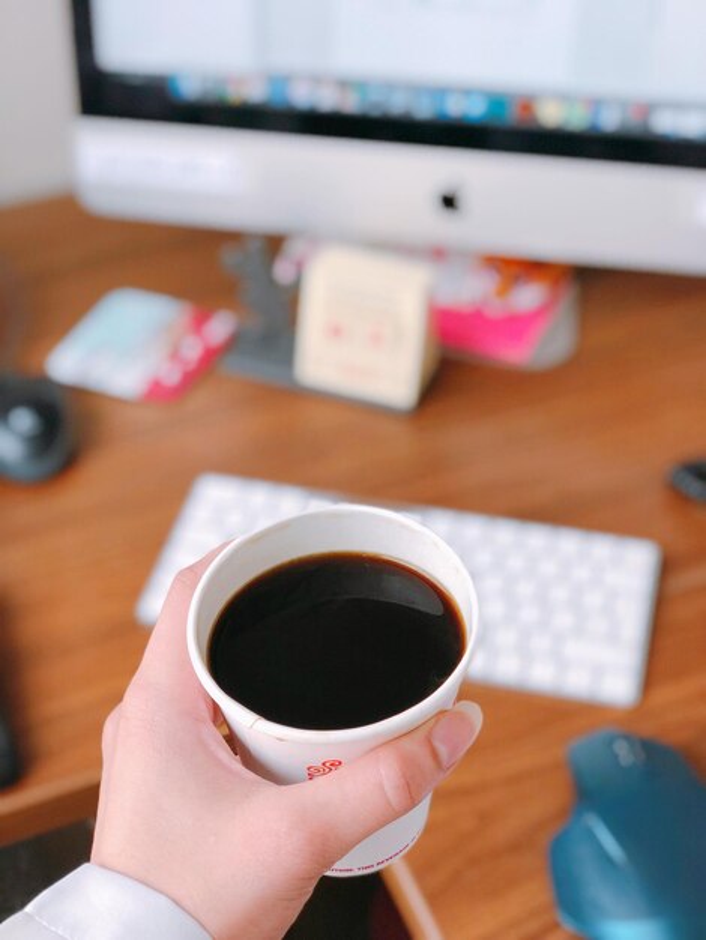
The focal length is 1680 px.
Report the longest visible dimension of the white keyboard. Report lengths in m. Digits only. 0.241
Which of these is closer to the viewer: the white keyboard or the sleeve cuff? sleeve cuff
